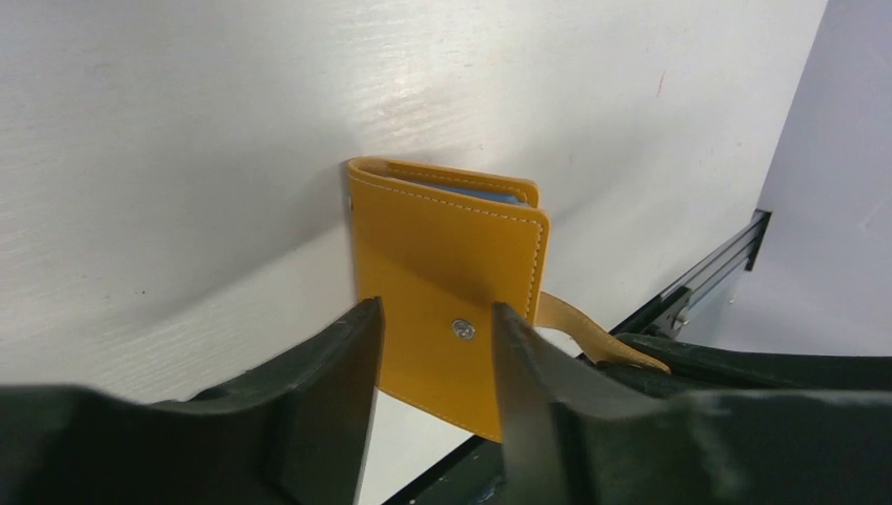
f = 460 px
Estimate how far the shiny metal snap near x=463, y=328 sits to the left or right of the gripper tips. Give it in cm.
Right by 0.9 centimeters.
Which way, and how far, should the hand shift sideways to be centered on the card holder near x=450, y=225 (cm)?
Right by 0.4 centimeters.
How far in the gripper's pointing direction does the card holder lie beyond the fingertips (cm)?
2.5 centimeters.
